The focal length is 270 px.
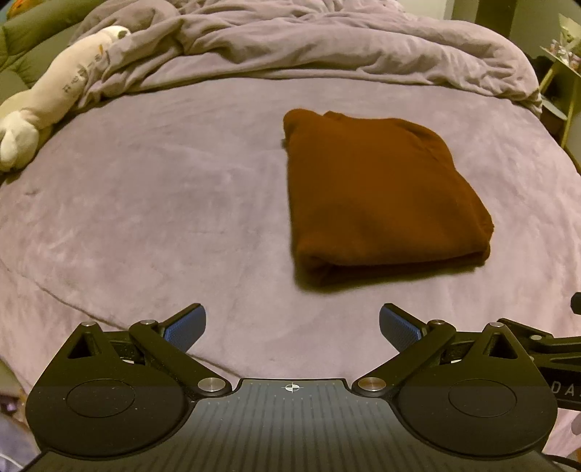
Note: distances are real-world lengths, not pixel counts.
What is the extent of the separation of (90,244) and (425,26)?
0.90 m

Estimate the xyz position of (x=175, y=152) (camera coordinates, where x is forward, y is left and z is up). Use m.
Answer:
(0.389, 0.184, 0.139)

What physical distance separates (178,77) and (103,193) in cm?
37.7

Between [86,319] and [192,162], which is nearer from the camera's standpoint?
[86,319]

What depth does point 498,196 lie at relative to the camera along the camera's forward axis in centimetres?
31.3

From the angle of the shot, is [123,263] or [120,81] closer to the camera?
[123,263]

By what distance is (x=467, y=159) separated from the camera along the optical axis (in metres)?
0.36

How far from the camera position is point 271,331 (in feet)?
0.76

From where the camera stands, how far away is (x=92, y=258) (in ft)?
0.91

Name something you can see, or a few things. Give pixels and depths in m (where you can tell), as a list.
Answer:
- bed (153,203): 0.328 m
- long cream plush toy (55,94)
- crumpled lilac duvet (327,47): 0.491 m

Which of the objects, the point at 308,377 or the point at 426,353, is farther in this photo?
the point at 308,377

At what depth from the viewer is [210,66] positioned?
53.2 cm

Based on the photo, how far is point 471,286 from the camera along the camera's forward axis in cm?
23.9

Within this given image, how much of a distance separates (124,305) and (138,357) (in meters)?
0.21

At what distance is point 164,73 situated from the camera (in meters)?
0.54

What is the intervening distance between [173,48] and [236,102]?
310mm

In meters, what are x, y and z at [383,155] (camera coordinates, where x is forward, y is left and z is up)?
(0.288, -0.105, 0.095)

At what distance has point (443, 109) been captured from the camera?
450 millimetres
